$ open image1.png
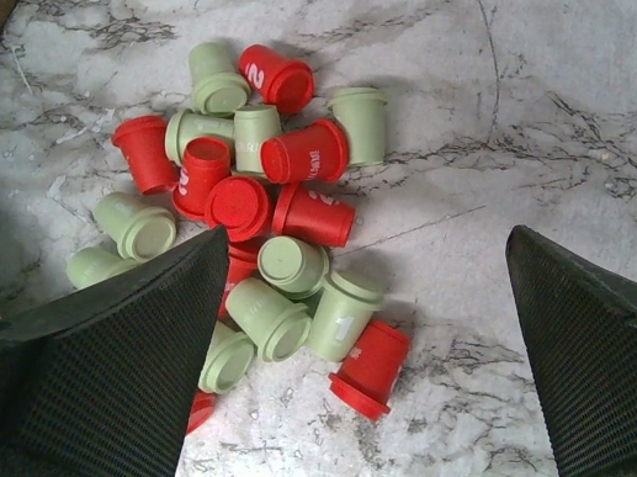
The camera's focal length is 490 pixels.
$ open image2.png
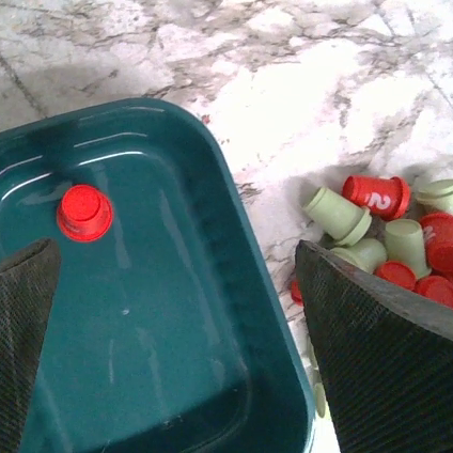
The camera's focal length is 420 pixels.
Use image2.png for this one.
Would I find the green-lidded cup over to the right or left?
Right.
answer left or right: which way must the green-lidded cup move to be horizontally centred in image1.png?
Right.
